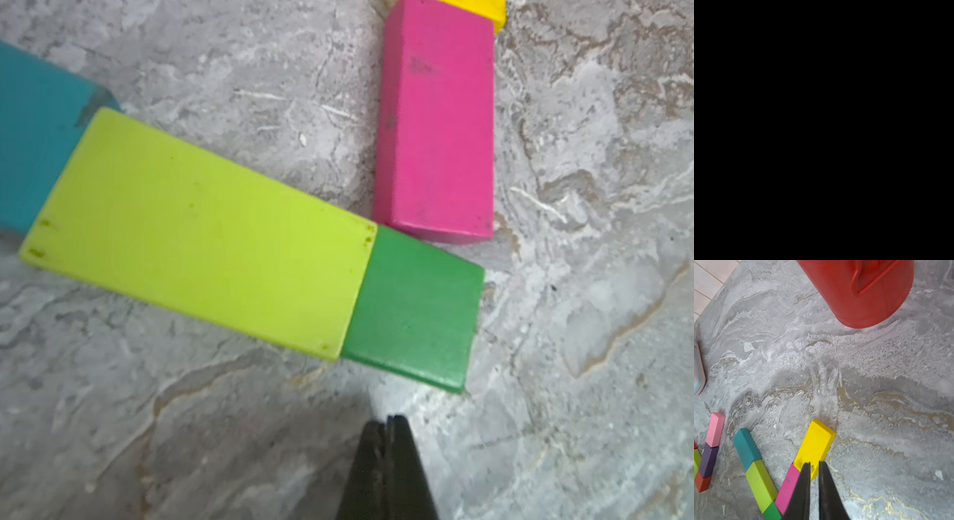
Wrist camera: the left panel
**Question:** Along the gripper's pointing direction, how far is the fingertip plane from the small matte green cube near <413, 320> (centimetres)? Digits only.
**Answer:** 0.8

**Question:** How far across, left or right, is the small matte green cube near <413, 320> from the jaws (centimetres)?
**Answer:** right 0.6

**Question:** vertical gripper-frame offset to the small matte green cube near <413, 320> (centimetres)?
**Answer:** up 2.5

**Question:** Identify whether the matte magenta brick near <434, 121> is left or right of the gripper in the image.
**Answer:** right

